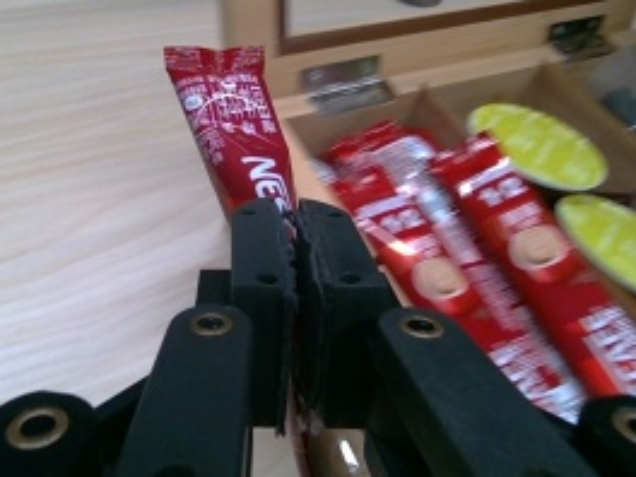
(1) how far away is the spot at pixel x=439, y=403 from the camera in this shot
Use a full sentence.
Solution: The z-distance from the camera to the spot at pixel x=439, y=403 is 61mm.
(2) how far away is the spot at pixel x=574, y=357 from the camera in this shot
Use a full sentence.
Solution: The z-distance from the camera to the spot at pixel x=574, y=357 is 166mm.
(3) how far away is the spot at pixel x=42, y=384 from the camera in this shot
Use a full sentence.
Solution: The z-distance from the camera to the spot at pixel x=42, y=384 is 189mm.
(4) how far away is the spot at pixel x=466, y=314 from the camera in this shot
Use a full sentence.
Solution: The z-distance from the camera to the spot at pixel x=466, y=314 is 160mm.
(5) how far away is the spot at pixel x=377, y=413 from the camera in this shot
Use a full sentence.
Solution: The z-distance from the camera to the spot at pixel x=377, y=413 is 81mm.
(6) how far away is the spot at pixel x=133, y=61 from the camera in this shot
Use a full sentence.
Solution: The z-distance from the camera to the spot at pixel x=133, y=61 is 314mm.
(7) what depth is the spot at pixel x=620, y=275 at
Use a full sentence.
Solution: The camera is separated from the spot at pixel x=620, y=275 by 179mm.
